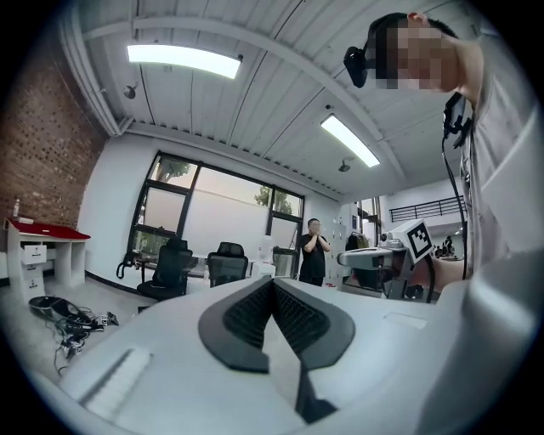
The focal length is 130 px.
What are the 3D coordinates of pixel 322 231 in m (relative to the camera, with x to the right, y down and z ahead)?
(1.091, 0.373, 2.598)

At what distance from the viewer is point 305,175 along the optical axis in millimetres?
3076

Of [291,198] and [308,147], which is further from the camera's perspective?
[291,198]

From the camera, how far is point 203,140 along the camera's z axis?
81.73 inches

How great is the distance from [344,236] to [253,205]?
7.761 ft

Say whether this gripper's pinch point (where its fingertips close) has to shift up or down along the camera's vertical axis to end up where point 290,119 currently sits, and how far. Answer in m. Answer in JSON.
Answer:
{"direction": "up", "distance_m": 1.454}

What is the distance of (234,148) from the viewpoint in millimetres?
2354

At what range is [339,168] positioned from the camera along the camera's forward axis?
197.1 cm

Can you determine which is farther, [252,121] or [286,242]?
[286,242]

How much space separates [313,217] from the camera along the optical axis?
318.7cm

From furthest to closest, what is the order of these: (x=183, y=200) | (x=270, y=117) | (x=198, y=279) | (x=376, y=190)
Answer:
(x=376, y=190), (x=183, y=200), (x=198, y=279), (x=270, y=117)

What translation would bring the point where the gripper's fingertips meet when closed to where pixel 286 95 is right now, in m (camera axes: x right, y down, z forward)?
(0.177, -1.552, 1.152)

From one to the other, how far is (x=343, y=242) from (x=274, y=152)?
263.0 centimetres

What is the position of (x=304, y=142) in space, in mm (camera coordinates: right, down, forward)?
(586, -1263, 2035)

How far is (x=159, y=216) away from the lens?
1946 mm

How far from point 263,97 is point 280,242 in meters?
2.810

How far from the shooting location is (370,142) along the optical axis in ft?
5.444

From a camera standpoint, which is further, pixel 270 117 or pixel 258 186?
pixel 258 186

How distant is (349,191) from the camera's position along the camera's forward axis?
350.7cm

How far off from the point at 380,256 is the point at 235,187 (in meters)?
2.829

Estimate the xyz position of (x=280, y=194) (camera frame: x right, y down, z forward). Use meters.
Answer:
(0.247, -0.516, 3.261)

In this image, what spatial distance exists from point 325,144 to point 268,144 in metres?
1.031

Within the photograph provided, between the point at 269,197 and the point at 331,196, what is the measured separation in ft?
6.126

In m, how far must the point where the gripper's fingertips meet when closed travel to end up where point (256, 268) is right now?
2.121

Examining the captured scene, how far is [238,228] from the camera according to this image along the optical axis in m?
2.601

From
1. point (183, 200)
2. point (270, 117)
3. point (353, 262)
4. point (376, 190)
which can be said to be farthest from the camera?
point (376, 190)

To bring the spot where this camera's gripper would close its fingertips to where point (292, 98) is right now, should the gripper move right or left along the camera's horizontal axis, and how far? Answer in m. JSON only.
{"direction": "right", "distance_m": 0.266}
